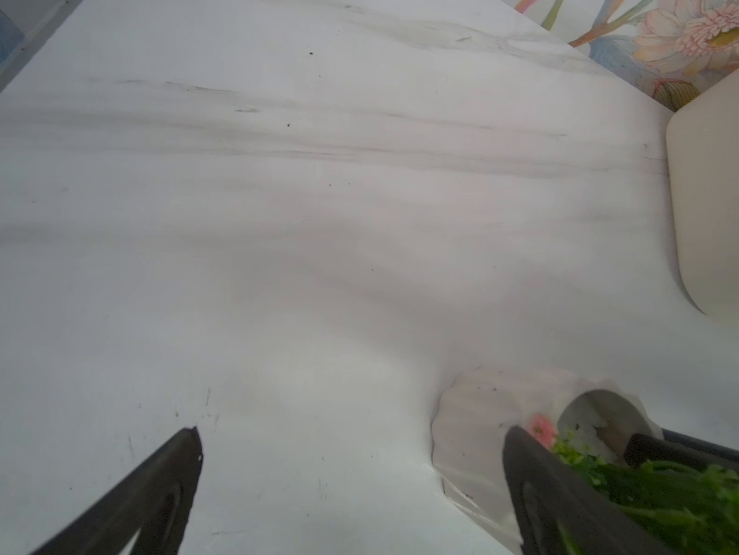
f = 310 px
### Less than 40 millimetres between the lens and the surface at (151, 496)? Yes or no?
no

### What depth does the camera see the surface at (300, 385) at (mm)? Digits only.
185

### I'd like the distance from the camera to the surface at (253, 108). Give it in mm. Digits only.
215

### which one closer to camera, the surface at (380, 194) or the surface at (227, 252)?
surface at (227, 252)

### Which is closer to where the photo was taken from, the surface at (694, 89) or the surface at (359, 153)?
surface at (359, 153)

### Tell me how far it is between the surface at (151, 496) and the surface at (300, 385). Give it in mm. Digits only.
115

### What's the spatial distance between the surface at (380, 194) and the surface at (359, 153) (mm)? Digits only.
34

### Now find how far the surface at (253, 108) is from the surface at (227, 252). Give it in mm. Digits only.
102

